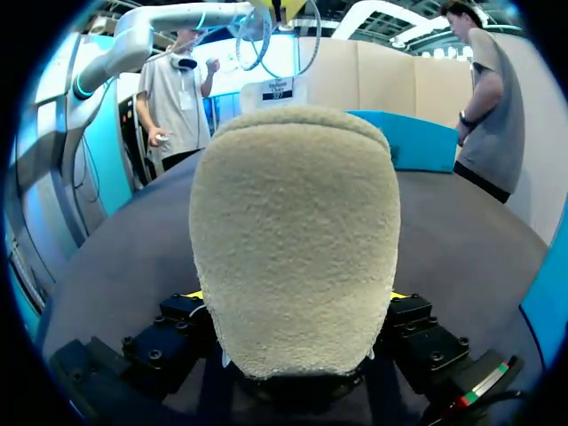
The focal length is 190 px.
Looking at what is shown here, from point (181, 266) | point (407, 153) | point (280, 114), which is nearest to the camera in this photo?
point (280, 114)

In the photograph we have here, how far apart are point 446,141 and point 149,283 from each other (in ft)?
2.252

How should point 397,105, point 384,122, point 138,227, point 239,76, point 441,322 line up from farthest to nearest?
point 397,105 → point 239,76 → point 384,122 → point 138,227 → point 441,322

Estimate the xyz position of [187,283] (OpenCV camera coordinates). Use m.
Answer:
(-0.099, 0.060, 0.143)

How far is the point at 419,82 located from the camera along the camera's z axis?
4.737 ft

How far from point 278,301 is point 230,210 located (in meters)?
0.029

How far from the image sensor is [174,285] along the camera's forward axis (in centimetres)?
13.9

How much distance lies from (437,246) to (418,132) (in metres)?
0.344

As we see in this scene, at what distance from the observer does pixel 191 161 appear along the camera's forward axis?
615 mm

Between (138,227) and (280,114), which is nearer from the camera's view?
(280,114)

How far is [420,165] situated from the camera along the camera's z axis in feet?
1.340

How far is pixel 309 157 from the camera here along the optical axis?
4.7 cm

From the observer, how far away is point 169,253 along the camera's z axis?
6.99 inches

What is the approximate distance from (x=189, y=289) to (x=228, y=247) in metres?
0.126

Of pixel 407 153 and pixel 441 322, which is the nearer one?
pixel 441 322

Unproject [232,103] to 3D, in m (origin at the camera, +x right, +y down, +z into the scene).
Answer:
(-0.672, -1.212, 1.627)

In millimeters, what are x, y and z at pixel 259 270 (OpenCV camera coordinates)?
(-10, 15, 50)

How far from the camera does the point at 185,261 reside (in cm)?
16.7

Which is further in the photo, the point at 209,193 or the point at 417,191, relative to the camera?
the point at 417,191

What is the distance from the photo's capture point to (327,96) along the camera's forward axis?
5.473ft

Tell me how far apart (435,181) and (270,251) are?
0.464 meters

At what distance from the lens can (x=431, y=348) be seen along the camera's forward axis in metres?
0.040

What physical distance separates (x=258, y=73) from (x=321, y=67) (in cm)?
66.5
